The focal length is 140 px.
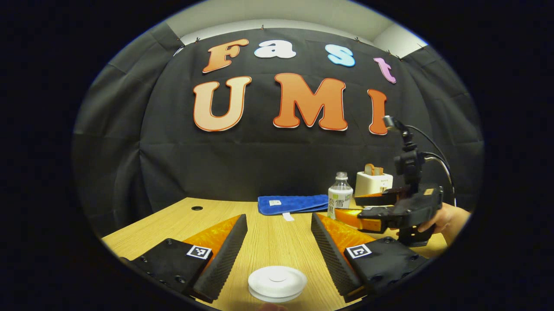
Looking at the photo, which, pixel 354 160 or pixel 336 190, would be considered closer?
pixel 336 190

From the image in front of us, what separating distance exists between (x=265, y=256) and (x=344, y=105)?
72.9 centimetres

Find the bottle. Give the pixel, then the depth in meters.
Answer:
[339, 199], 0.298 meters

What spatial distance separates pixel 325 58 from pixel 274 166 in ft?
2.384

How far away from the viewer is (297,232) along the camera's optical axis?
1.219ft

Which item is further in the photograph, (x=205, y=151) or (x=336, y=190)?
(x=205, y=151)

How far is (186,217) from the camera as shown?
410 millimetres

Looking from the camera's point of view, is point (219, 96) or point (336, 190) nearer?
point (336, 190)

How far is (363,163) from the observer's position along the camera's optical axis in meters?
0.613

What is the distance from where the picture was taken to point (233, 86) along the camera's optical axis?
0.566 metres

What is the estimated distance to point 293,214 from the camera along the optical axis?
0.522 meters

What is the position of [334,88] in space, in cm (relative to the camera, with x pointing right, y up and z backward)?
(27.8, 38.4, -54.7)

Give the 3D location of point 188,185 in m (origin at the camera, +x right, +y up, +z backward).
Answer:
(-0.473, -0.162, -0.619)

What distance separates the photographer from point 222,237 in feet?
0.299

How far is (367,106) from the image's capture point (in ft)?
1.834

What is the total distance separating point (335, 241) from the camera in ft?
0.272

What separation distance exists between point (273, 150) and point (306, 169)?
0.606 feet

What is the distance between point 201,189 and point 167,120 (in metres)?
0.464

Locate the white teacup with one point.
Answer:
[277,283]
